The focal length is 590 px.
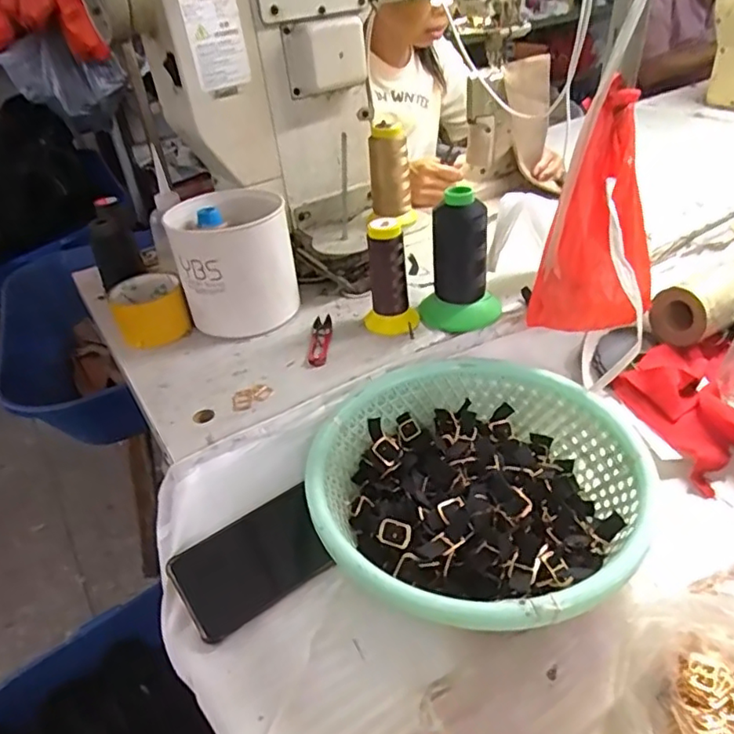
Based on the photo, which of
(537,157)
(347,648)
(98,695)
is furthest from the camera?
(98,695)

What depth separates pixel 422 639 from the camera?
45.6 cm

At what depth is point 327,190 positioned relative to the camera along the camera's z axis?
78.0 cm

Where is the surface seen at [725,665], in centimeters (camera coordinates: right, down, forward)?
(24.3, 20.2, 40.3)

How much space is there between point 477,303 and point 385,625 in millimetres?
331

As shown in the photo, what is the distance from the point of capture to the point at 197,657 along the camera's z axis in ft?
1.526

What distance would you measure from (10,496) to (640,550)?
6.189 feet

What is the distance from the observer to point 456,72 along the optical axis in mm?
1147

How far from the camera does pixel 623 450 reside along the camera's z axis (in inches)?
19.21

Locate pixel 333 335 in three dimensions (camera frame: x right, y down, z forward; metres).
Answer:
(-0.037, -0.035, 0.652)

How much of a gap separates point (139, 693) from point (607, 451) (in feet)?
3.259

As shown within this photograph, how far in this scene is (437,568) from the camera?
1.413ft

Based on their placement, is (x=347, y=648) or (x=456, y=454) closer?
(x=347, y=648)

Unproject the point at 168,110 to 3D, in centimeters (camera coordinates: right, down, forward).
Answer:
(-24.3, -31.5, 72.9)

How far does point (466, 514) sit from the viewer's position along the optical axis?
0.452 meters

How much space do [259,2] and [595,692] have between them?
0.649 meters

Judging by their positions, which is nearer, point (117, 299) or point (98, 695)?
point (117, 299)

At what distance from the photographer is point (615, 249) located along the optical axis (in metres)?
0.497

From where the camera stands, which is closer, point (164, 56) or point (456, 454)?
point (456, 454)

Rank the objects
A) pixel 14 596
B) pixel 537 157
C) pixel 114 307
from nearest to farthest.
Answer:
pixel 114 307
pixel 537 157
pixel 14 596

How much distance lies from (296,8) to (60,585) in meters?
1.429

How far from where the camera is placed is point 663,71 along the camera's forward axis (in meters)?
1.763

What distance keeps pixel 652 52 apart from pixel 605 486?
1.694 metres
